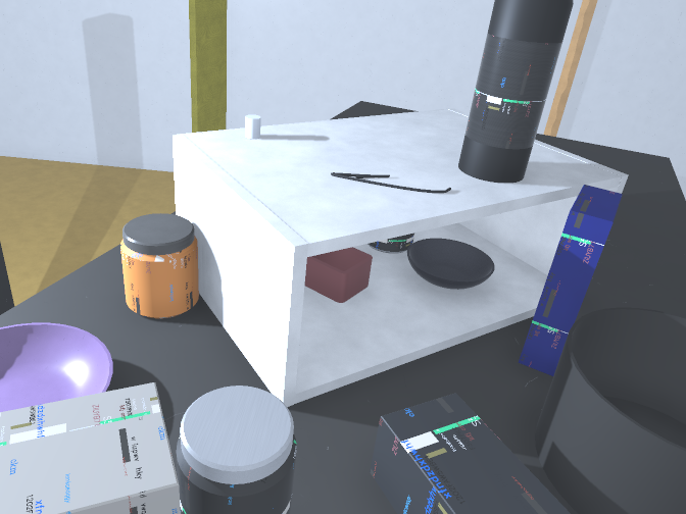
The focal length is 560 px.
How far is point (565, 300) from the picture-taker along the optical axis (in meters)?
0.604

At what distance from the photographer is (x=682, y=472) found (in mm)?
416

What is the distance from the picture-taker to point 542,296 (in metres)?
0.614

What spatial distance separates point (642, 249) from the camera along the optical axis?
965mm

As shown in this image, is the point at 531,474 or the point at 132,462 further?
the point at 531,474

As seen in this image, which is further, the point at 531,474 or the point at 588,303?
the point at 588,303

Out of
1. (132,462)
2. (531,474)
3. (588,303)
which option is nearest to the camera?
(132,462)

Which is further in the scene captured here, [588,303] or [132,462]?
[588,303]

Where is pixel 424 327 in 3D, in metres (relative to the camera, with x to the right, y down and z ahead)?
(0.096, 0.085, 0.677)

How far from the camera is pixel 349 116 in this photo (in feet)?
4.932

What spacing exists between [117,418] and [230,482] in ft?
0.309

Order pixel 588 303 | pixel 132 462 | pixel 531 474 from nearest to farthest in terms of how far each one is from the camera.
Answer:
pixel 132 462, pixel 531 474, pixel 588 303

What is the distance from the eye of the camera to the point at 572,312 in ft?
1.987

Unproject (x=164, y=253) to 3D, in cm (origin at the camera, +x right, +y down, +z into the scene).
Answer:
(-19.8, -0.4, 61.1)

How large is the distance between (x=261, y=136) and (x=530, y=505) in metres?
0.505

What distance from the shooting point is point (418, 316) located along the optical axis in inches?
27.41

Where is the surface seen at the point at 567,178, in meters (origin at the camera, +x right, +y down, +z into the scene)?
(0.263, -0.092, 0.679)

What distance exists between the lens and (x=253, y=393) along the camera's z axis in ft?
1.210

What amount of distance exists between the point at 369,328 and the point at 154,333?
0.248 meters

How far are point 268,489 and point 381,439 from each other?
6.27 inches

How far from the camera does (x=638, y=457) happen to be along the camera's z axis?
43.3 cm

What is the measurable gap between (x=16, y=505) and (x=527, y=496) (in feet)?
1.108

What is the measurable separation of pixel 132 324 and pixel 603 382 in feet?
1.720
